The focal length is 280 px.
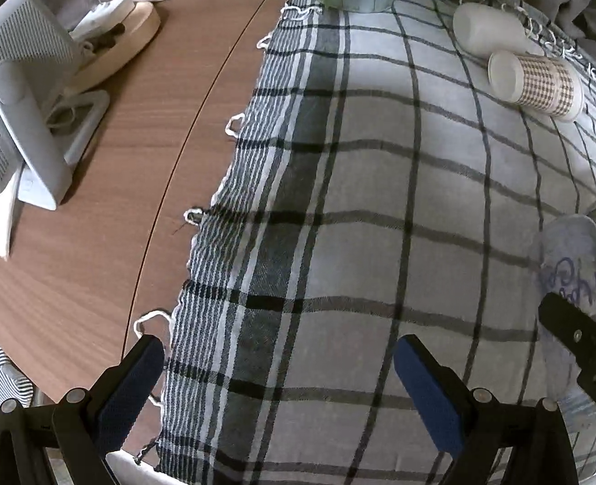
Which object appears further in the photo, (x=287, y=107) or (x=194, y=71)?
(x=194, y=71)

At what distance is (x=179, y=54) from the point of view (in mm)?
237

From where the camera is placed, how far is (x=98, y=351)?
0.538 ft

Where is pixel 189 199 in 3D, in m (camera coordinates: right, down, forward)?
(-0.077, -0.031, 0.187)

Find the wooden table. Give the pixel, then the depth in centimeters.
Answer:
[122,176], 20.0 centimeters

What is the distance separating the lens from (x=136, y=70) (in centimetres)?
23.8

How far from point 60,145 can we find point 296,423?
12.99 inches

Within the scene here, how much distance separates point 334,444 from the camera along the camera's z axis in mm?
138

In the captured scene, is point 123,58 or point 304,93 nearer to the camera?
point 304,93

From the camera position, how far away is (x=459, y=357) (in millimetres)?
146

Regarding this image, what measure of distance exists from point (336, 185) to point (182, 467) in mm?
223

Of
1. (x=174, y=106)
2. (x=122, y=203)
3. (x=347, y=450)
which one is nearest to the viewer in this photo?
(x=347, y=450)

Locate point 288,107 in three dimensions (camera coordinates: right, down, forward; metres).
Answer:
(-0.006, -0.102, 0.195)

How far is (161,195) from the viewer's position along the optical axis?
0.191 metres

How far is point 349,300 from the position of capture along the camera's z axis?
6.28 inches

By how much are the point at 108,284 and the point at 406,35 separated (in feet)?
1.187

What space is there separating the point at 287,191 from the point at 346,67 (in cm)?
13.0

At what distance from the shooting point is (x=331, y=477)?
13.1 centimetres
